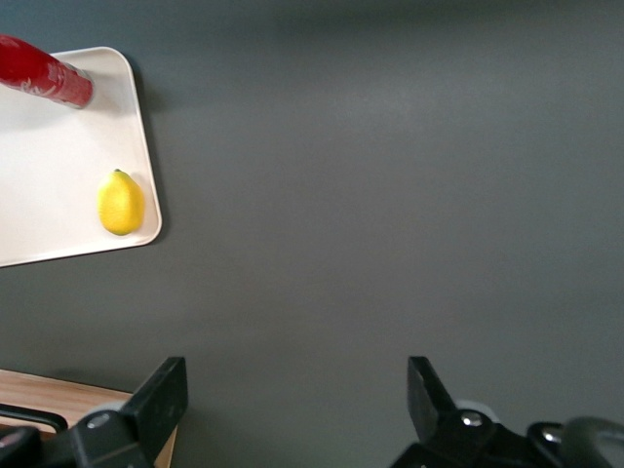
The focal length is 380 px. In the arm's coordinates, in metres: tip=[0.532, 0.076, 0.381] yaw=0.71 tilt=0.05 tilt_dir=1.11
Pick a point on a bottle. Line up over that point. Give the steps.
Bottle: pixel (29, 70)
Going straight down, the gripper lands at: (299, 242)
Offset right in the picture ~ -0.273 m
Offset up in the picture ~ 0.203 m
Picture right, in the arm's axes = (cos(yaw), sin(yaw)) = (cos(0.71), sin(0.71)) = (0.758, 0.652)
Picture up, in the arm's axes = (-sin(yaw), cos(yaw)) = (-0.652, 0.758)
Move = offset right * picture right + offset up * picture up = -0.273 * (0.758, 0.652) + 0.203 * (-0.652, 0.758) = (-0.339, -0.024) m
New position = tip + move = (0.532, 0.076) + (-0.339, -0.024) = (0.193, 0.052) m
Distance to move = sqrt((-0.339)**2 + (-0.024)**2) = 0.340 m
Lined up before the move (within 0.02 m)? 0.340 >= 0.02, so no
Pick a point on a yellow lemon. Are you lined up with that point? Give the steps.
Yellow lemon: pixel (120, 194)
Going straight down, the gripper lands at: (299, 242)
Offset right in the picture ~ -0.228 m
Offset up in the picture ~ 0.074 m
Picture right, in the arm's axes = (cos(yaw), sin(yaw)) = (cos(0.71), sin(0.71)) = (0.758, 0.652)
Picture up, in the arm's axes = (-sin(yaw), cos(yaw)) = (-0.652, 0.758)
Move = offset right * picture right + offset up * picture up = -0.228 * (0.758, 0.652) + 0.074 * (-0.652, 0.758) = (-0.221, -0.093) m
New position = tip + move = (0.532, 0.076) + (-0.221, -0.093) = (0.311, -0.017) m
Distance to move = sqrt((-0.221)**2 + (-0.093)**2) = 0.240 m
Lined up (within 0.02 m)? 0.240 >= 0.02, so no
